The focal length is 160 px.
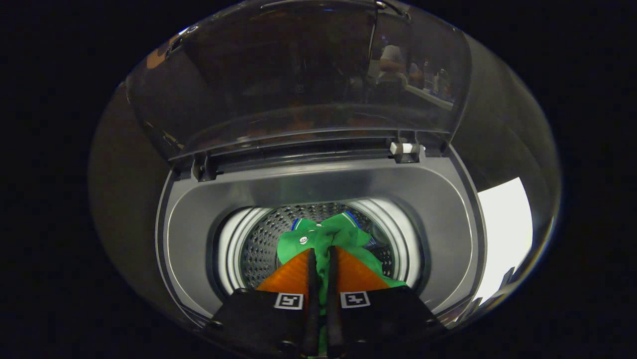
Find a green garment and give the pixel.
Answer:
(323, 238)

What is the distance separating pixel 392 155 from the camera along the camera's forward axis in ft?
0.506

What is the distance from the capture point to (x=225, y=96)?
0.333 ft

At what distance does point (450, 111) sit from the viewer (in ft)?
0.403

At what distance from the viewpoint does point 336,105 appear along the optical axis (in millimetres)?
126

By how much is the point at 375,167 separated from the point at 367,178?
1.8cm

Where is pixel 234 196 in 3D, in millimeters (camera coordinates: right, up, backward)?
(-102, -14, -170)

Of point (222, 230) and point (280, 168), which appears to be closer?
point (280, 168)

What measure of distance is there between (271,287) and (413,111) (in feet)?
0.673

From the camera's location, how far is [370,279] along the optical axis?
0.084 meters

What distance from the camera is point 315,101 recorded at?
0.122 meters

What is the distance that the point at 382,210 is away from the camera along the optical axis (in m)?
0.204

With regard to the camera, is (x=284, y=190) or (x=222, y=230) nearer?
(x=284, y=190)

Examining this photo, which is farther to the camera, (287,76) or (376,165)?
(376,165)

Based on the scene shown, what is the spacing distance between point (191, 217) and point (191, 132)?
11.4cm

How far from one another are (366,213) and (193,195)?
21.6 cm

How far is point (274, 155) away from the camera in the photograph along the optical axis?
15.9 centimetres

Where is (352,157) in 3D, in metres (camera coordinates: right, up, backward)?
(0.029, 0.033, -0.156)

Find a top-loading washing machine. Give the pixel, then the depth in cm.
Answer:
(199,219), 16.0 cm
